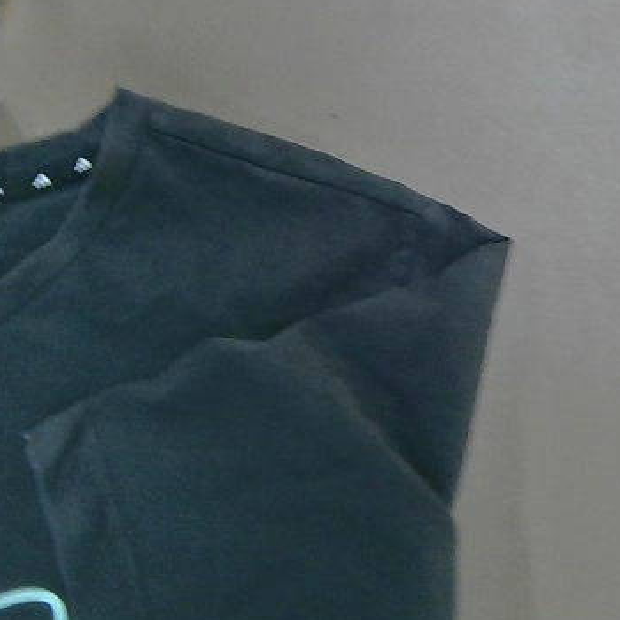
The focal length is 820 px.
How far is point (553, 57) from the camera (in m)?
0.358
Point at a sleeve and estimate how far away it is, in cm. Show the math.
Location: (247, 502)
Endpoints: (32, 469), (459, 469)
Span in the image = 459 - 32 = 427 px
True span: about 16.4 cm
Depth = focal length * true span / span in the image = 820 * 16.4 / 427 = 31.5 cm
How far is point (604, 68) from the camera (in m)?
0.355
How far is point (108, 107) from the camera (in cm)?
35.8
